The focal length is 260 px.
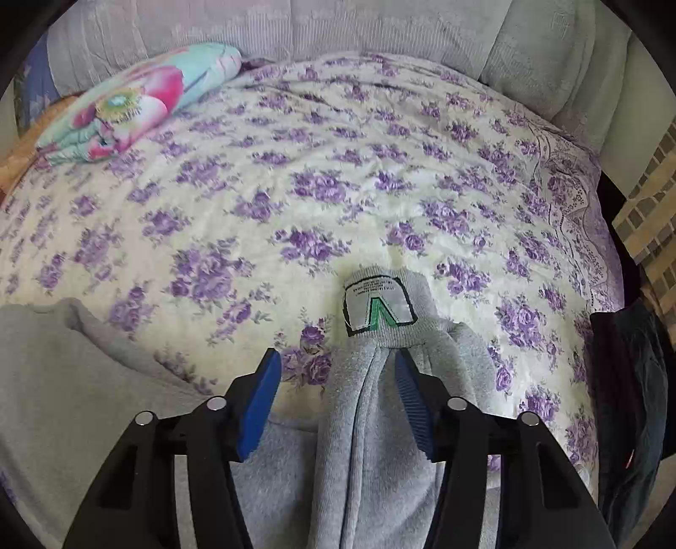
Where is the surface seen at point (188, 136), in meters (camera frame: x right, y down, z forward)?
(-0.245, -0.246, 0.316)

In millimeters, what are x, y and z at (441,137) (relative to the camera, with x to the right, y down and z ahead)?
(195, -289, 412)

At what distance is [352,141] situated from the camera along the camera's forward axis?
0.38 metres

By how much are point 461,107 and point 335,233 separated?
0.42m

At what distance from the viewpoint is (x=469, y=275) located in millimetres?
252

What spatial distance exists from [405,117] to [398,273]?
40.6 cm

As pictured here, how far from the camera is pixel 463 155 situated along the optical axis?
39.8 cm

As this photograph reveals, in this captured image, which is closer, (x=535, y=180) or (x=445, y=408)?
(x=445, y=408)

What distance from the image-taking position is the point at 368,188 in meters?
0.30

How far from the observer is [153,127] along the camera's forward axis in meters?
0.30

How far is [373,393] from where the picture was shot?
139mm

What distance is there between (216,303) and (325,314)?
86mm

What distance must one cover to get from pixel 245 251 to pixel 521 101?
2.347 ft

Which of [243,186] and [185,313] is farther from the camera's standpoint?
[243,186]

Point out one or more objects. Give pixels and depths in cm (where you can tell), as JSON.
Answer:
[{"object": "folded floral blanket", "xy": [135, 105]}, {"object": "bed", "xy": [338, 178], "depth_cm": 29.9}]

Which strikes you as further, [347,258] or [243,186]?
[243,186]

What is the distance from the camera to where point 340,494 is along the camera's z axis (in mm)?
98

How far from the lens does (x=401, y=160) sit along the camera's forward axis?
36.4 centimetres
